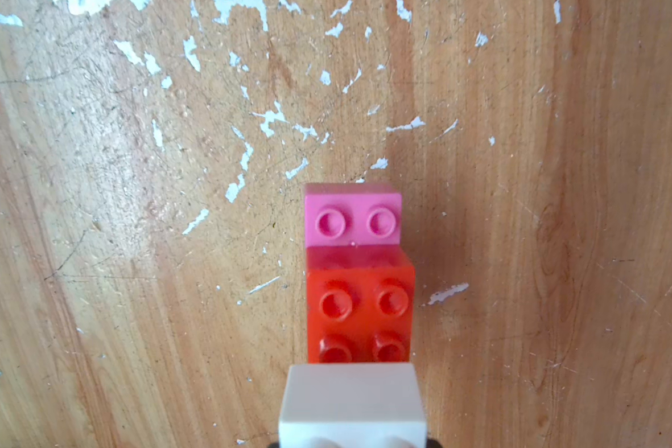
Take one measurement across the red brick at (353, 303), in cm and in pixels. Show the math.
Real size ≈ 3.1 cm
Opposite edges: (308, 304), (413, 303)
Apparent size = sqrt((413 - 308)^2 + (304 - 303)^2) = 105 px
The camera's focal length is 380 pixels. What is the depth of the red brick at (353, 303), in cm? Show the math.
Depth = focal length * real size / apparent size = 380 * 3.1 / 105 = 11.2 cm
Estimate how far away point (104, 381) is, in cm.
23.6
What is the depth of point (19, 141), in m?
0.191
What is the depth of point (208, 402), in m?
0.250
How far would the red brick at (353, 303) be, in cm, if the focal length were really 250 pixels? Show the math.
Depth = focal length * real size / apparent size = 250 * 3.1 / 105 = 7.4 cm
